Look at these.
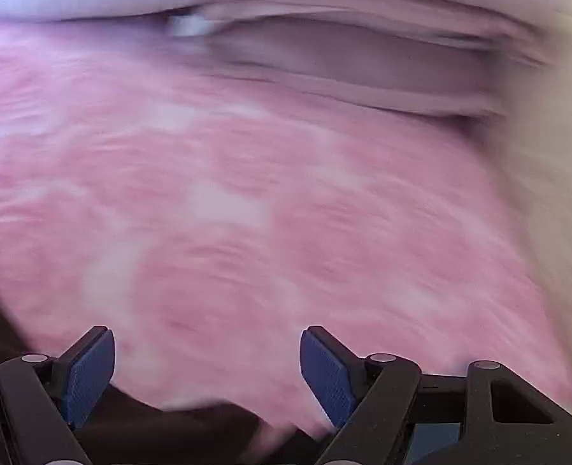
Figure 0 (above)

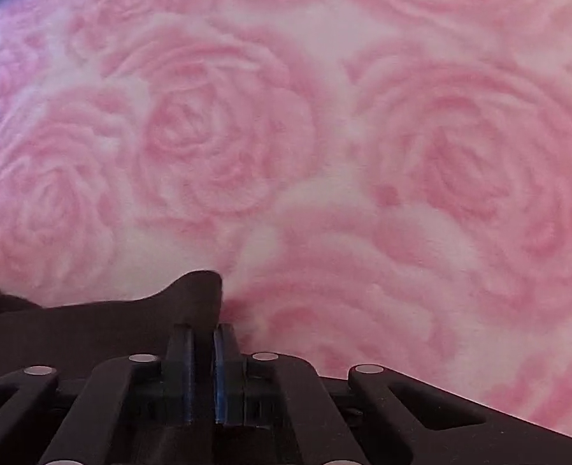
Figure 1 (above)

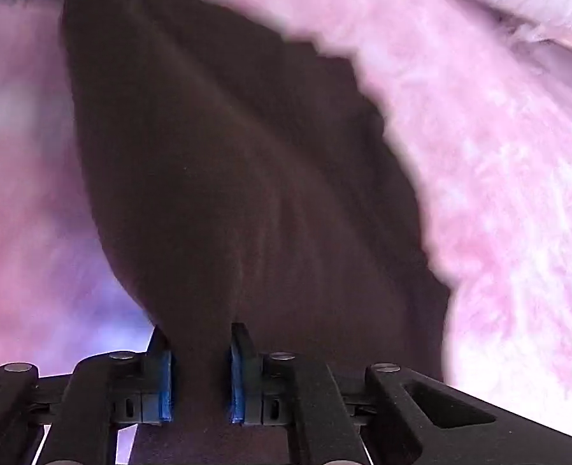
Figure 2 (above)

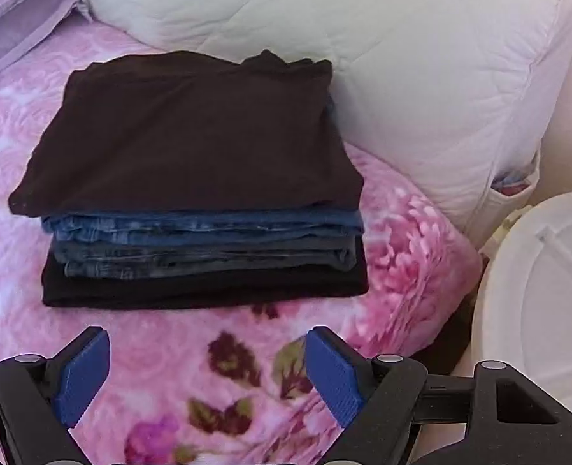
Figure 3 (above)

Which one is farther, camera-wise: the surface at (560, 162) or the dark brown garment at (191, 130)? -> the surface at (560, 162)
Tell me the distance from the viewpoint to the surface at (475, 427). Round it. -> 7 cm
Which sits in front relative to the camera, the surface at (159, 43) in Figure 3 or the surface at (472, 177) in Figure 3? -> the surface at (472, 177) in Figure 3
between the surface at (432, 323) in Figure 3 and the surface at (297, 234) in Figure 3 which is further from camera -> the surface at (432, 323) in Figure 3
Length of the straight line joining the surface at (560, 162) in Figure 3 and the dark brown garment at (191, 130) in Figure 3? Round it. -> 54 cm
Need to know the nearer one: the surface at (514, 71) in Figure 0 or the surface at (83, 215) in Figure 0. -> the surface at (83, 215) in Figure 0
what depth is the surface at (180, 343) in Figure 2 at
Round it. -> 11 cm
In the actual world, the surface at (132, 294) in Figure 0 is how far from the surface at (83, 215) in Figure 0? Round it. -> 9 cm
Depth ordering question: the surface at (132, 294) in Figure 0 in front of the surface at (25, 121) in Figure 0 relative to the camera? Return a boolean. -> true
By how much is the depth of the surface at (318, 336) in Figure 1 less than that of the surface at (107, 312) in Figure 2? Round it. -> 4 cm
